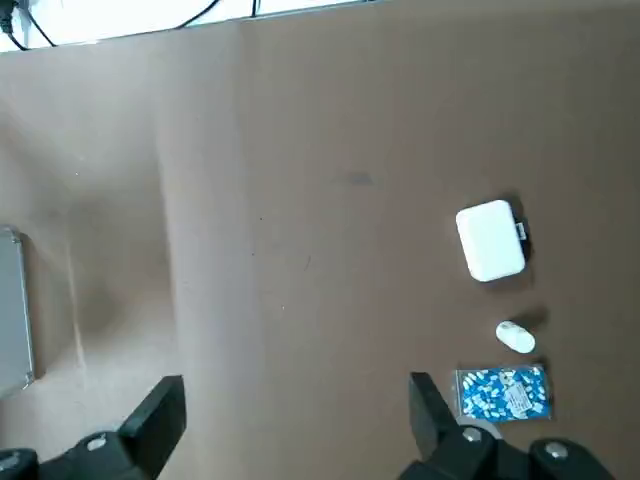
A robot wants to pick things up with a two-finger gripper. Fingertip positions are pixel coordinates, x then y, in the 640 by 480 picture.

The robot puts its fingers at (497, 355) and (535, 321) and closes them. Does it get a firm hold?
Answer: Yes

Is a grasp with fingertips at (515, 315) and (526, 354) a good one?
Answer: Yes

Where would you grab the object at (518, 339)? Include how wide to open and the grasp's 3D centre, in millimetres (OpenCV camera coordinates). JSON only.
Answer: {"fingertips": [[505, 351], [524, 321]], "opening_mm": 51, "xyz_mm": [278, 136, 553]}

